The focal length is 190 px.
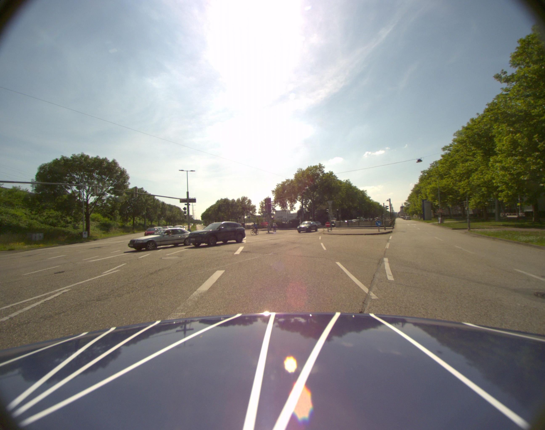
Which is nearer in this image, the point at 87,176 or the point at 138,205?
the point at 87,176

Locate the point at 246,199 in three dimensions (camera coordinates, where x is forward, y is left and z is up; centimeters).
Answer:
(5830, 821, 539)

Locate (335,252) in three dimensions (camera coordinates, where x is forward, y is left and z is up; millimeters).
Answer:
(9621, -3095, -1754)

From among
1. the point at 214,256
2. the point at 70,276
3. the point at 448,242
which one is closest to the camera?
the point at 70,276

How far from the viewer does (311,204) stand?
190ft

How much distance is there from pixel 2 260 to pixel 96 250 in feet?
14.6

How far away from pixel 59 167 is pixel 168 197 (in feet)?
54.7

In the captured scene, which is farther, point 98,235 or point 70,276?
point 98,235

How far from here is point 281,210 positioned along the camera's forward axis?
5171 cm

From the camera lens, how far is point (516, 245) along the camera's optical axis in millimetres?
10707

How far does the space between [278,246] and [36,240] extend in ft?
97.7

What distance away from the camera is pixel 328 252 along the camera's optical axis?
9.51m

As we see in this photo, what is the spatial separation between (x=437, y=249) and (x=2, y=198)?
51.7 meters

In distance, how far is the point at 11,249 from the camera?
16.5 metres

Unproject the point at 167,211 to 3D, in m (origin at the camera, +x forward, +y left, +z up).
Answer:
(76.71, 42.56, 2.42)

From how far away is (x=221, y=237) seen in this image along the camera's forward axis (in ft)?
44.1

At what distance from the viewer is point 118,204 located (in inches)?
1405

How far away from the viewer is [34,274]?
283 inches

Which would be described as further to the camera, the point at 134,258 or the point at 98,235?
the point at 98,235

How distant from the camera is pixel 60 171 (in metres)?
26.9

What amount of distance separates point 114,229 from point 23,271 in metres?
40.5

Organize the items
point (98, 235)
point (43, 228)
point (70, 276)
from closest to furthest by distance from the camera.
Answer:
point (70, 276) < point (43, 228) < point (98, 235)

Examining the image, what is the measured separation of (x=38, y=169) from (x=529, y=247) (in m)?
49.2
